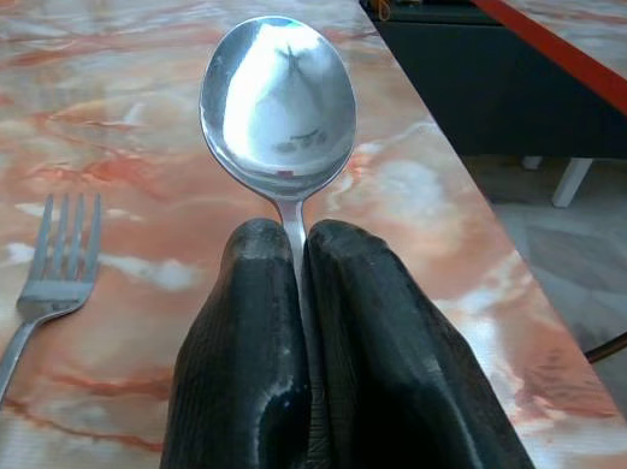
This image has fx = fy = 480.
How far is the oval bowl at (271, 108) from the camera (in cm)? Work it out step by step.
True span ~ 4.1 cm
Edge pixels: (200, 108), (355, 108)
Apparent span = 355 - 200 = 155 px
Depth = focal length * true span / apparent span = 480 * 4.1 / 155 = 12.7 cm
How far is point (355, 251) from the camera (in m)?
0.076
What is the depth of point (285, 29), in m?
0.125
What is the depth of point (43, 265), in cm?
17.4
